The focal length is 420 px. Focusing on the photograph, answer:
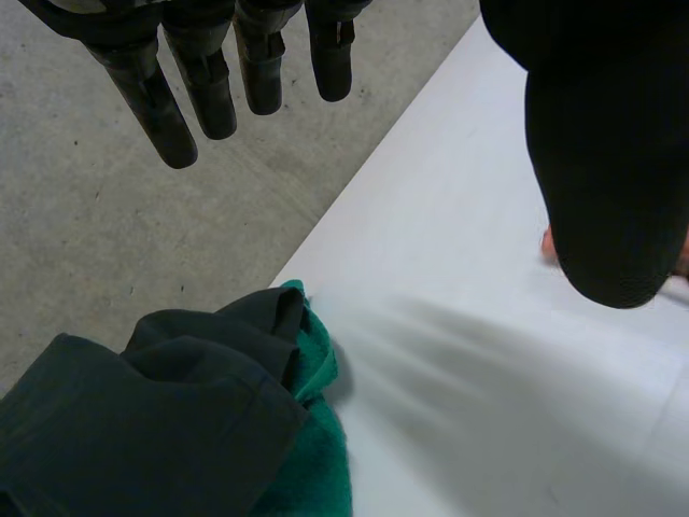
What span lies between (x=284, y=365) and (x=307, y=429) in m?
0.045

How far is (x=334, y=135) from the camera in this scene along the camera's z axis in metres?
0.680

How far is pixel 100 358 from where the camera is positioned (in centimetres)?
23.5

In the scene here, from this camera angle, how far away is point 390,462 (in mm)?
258

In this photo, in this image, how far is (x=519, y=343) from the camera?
245 mm

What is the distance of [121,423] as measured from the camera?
0.197 m

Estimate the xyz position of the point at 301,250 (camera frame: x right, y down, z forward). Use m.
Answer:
(-0.067, -0.018, 0.648)

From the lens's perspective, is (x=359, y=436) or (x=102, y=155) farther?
(x=102, y=155)

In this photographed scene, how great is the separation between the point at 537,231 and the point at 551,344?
94mm

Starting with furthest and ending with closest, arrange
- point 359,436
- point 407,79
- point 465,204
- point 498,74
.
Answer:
point 407,79
point 498,74
point 465,204
point 359,436

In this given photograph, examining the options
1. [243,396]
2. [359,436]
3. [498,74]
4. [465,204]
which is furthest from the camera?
[498,74]

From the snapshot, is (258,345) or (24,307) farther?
(24,307)

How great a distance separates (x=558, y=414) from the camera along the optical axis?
20.3 cm

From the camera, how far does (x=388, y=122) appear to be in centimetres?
72.0

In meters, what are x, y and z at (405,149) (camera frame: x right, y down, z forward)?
(0.084, -0.158, 0.591)

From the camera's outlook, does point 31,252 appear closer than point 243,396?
No

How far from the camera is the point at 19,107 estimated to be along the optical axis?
19.78 inches

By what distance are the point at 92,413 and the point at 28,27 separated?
525 millimetres

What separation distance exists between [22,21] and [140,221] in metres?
0.262

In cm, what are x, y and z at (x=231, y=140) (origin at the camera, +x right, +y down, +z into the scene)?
(-16.5, -17.7, 61.3)

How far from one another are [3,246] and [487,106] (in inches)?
23.65

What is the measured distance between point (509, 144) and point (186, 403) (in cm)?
34.5

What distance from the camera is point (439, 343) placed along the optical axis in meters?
0.293
